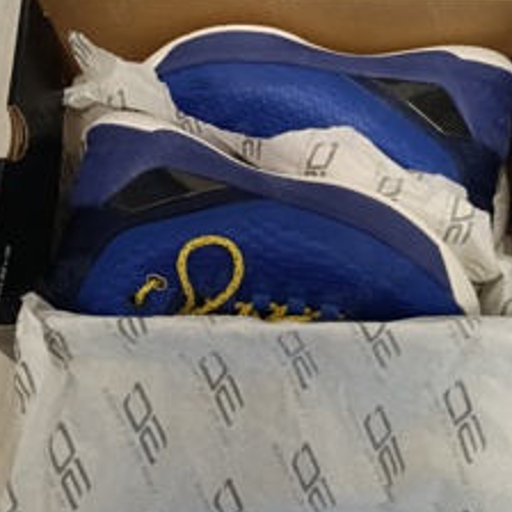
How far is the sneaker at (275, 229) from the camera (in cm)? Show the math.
Edge pixels: (53, 268), (473, 289)
Real size across the line of sight ≈ 27.3 cm
Apparent size = √((473 − 53)² + (289 − 268)²) = 421 px
Focal length ≈ 710 px
Distance from the camera = focal length × real size / apparent size = 710 × 27.3 / 421 = 46.0 cm
